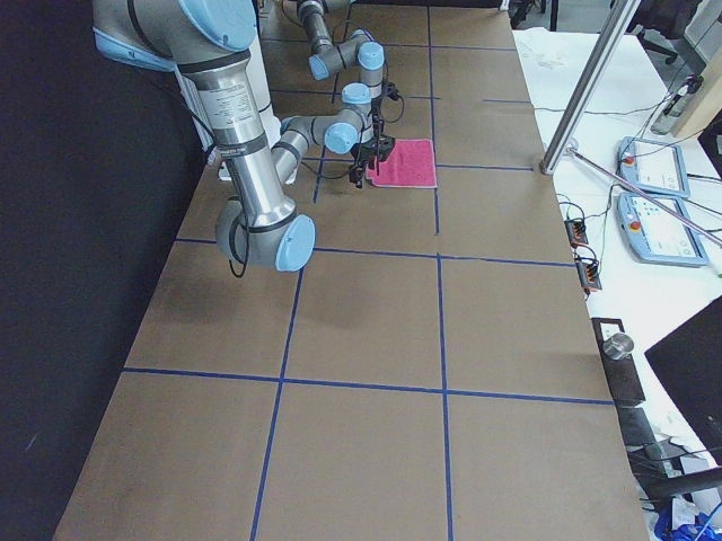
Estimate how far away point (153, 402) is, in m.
0.99
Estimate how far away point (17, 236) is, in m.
0.78
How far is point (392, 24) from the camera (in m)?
2.05
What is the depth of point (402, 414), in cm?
97.4
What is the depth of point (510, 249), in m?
1.25
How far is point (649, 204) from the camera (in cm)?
145.2
